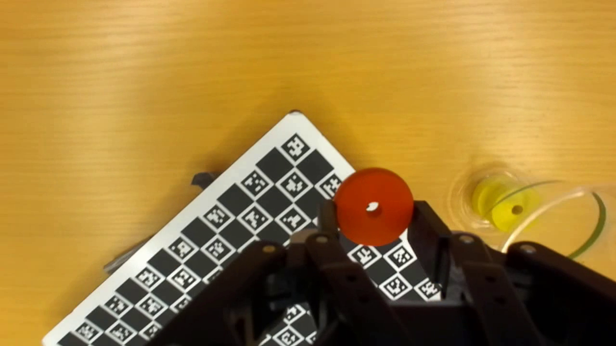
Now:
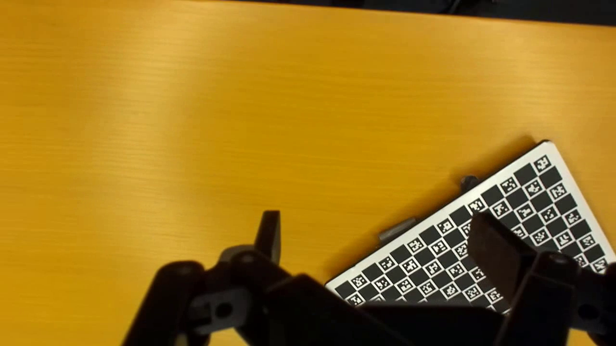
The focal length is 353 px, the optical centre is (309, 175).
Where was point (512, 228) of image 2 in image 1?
[283, 245]
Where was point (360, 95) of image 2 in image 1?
[23, 62]
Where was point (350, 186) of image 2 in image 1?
[53, 197]
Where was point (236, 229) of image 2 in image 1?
out of view
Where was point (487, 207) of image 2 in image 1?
[233, 218]
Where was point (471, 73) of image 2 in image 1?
[176, 15]
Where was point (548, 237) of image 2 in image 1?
hidden
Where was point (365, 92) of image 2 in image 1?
[28, 57]
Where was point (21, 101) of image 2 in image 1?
out of view
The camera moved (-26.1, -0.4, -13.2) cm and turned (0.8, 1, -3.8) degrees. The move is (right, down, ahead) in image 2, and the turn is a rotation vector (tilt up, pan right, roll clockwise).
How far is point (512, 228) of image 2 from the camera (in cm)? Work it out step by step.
Same point in image 1: (283, 245)
Lens distortion: small
Corrected for the turn = (283, 245) rotated by (-0.8, -1, 3.8) degrees = (272, 248)
Parallax in x = 272 − 512 = -240 px
Pixels from centre = 272 − 309 = -37 px
Depth = (focal length × move right − pixels from centre × move ahead) / parallax = (353 × (-26.1) − (-37) × (-13.2)) / (-240) = (-9213.3 − 488.4) / (-240) = -9701.7 / (-240) = 40.4 cm
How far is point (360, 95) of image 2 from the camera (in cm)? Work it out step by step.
Same point in image 1: (23, 62)
Lens distortion: small
Corrected for the turn = (23, 62) rotated by (-0.8, -1, 3.8) degrees = (22, 47)
Parallax in x = 22 − 360 = -338 px
Pixels from centre = 22 − 309 = -287 px
Depth = (focal length × move right − pixels from centre × move ahead) / parallax = (353 × (-26.1) − (-287) × (-13.2)) / (-338) = (-9213.3 − 3788.4) / (-338) = -13001.7 / (-338) = 38.5 cm
